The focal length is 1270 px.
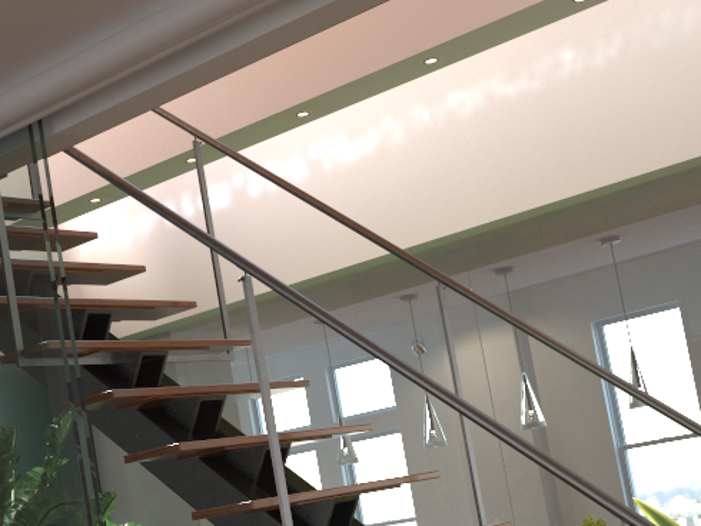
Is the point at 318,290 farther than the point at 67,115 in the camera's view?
Yes

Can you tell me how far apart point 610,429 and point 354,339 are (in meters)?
2.33

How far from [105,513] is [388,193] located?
5.63 ft

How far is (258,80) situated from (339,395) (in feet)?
5.02

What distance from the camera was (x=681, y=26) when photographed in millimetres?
4473

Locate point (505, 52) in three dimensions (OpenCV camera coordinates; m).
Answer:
(0.59, -0.80, 4.90)

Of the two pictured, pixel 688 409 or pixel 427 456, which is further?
pixel 427 456

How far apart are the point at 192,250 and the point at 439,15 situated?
211 centimetres

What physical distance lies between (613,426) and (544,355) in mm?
394

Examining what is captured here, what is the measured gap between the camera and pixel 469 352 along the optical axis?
5.11 m

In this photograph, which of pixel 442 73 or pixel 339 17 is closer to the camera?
pixel 339 17

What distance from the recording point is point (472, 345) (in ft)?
16.7

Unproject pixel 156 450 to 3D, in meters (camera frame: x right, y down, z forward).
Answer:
(-0.47, 0.45, 3.03)

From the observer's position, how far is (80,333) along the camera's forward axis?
370 centimetres

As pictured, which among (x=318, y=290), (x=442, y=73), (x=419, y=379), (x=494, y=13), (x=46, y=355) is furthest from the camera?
(x=318, y=290)

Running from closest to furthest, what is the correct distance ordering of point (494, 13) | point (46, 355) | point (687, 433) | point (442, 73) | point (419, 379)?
point (419, 379)
point (46, 355)
point (494, 13)
point (687, 433)
point (442, 73)

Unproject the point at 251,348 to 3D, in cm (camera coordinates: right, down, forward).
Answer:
(-46, 39, 582)

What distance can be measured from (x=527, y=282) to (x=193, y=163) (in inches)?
54.5

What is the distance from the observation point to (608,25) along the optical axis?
464 centimetres

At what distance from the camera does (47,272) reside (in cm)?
291

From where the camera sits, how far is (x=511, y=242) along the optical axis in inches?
197

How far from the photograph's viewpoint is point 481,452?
5.05 m

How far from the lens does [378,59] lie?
4.31m
